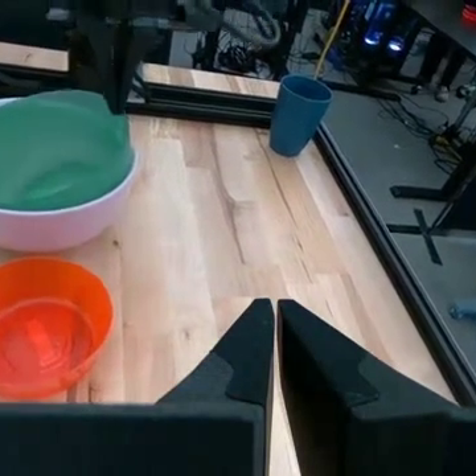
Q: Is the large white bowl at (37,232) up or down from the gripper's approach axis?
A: down
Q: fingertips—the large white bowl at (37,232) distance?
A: 12.0 inches
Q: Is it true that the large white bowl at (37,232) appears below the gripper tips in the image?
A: no
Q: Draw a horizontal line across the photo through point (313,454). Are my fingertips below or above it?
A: above
